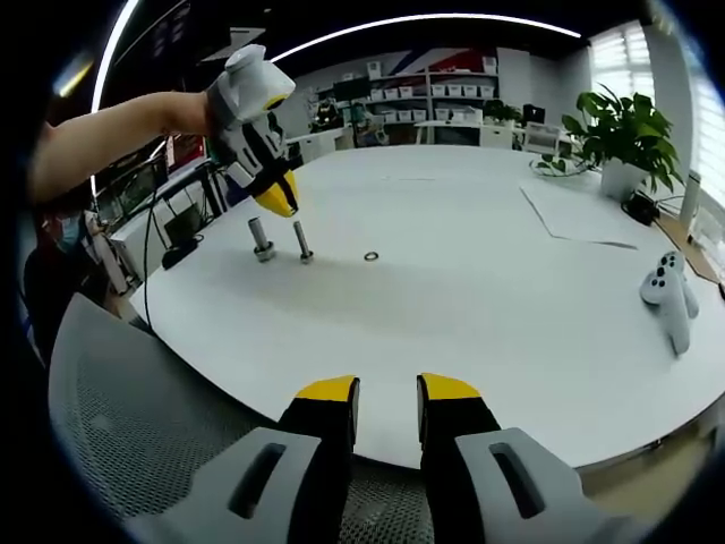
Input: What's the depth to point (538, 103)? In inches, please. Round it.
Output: approx. 122 inches
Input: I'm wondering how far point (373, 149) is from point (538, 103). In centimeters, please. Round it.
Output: approx. 481 centimeters
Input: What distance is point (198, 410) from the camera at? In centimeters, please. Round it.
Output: approx. 16 centimeters
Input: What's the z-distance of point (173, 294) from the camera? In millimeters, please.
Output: approx. 323 millimeters
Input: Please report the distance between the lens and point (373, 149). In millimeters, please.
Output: approx. 1074 millimeters
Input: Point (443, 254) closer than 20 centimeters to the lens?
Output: no
